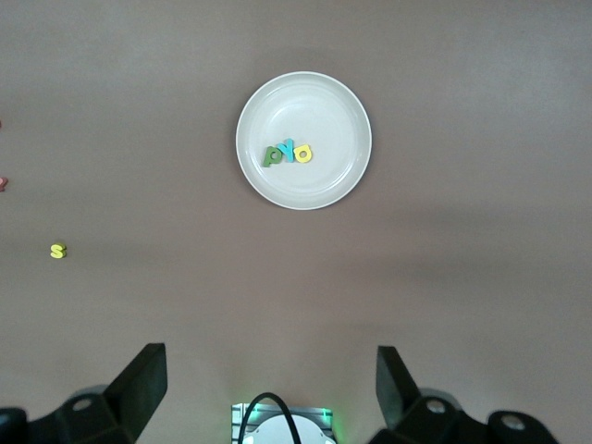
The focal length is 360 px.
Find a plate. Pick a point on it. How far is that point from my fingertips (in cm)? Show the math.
Where the fingertips would meet: pixel (274, 353), depth: about 16.4 cm
Plate: pixel (307, 108), depth: about 52.6 cm
Ahead = object depth - fingertip depth = 52.6 - 16.4 = 36.2 cm
Right of the fingertips: about 2.4 cm
Down from the fingertips: about -22.8 cm
Total distance = sqrt(ahead^2 + right^2 + down^2) = sqrt(36.2^2 + 2.4^2 + (-22.8)^2) = 42.8 cm
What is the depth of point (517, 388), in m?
0.669
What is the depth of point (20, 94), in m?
0.529
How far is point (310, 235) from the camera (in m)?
0.589
